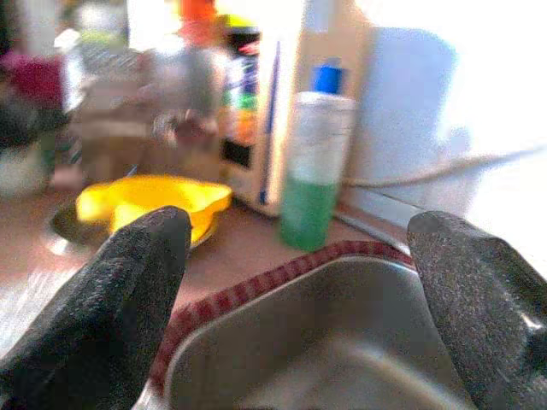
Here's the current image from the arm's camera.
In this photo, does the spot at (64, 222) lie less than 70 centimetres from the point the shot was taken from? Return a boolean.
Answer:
true
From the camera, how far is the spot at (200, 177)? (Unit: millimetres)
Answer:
That's 465 millimetres.
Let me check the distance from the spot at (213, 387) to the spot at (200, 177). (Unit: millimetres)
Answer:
About 260 millimetres, straight-line.
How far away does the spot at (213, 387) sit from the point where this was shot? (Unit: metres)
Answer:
The depth is 0.302 metres.
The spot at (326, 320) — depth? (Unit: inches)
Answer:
Estimated at 16.9 inches.
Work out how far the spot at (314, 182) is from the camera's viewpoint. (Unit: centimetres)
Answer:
It's 36.9 centimetres away.
